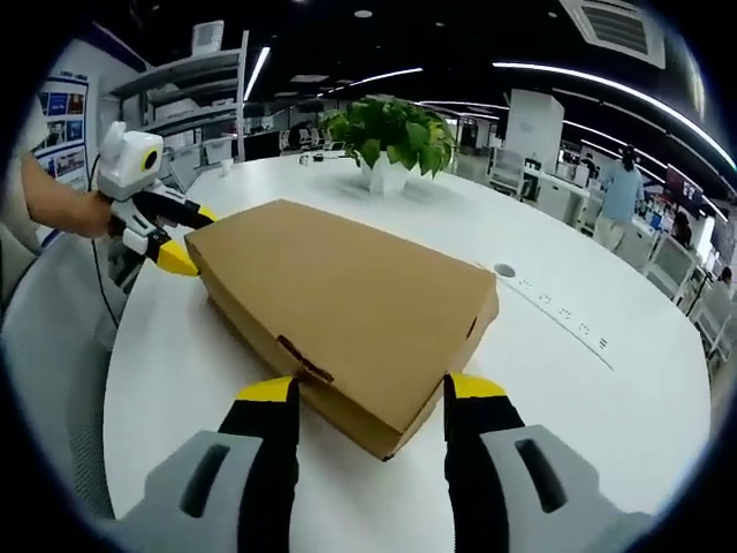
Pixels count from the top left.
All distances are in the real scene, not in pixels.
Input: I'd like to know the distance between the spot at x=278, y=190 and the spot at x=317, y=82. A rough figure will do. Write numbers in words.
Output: Six hundred fifty-six centimetres.
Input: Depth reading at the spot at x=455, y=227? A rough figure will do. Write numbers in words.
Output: Fifty centimetres.
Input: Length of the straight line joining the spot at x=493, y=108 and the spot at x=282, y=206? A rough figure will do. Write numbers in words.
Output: Six hundred thirty-four centimetres.
